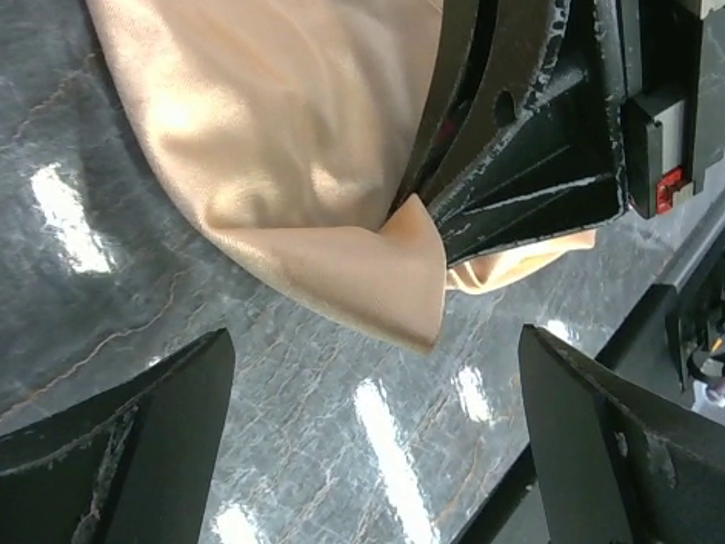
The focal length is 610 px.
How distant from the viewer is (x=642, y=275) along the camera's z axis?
1.277 feet

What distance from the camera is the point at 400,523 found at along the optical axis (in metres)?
0.237

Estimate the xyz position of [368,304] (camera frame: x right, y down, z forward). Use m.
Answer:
(0.002, 0.008, 0.153)

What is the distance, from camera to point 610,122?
150mm

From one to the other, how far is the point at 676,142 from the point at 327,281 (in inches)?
3.84

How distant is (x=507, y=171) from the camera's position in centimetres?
17.6

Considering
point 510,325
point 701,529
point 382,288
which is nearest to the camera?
point 701,529

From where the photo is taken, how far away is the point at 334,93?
0.194m

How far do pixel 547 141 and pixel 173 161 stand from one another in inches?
4.08

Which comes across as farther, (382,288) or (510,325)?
(510,325)

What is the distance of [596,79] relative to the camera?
141 mm

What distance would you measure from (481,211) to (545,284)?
0.128 metres

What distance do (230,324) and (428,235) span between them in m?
0.063

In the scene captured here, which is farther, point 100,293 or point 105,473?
point 100,293

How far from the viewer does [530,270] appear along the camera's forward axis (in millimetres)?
260

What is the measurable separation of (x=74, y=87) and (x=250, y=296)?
2.82 inches

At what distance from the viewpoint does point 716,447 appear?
0.246 ft

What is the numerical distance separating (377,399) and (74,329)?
0.366 ft

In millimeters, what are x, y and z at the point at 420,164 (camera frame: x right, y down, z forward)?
(18, -33, 182)

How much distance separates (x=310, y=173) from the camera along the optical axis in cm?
18.9

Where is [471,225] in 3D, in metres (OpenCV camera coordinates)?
(0.035, -0.015, 0.192)

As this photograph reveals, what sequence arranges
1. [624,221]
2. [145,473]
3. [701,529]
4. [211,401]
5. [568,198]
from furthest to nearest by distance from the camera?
[624,221], [568,198], [211,401], [145,473], [701,529]

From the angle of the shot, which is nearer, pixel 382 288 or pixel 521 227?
pixel 382 288
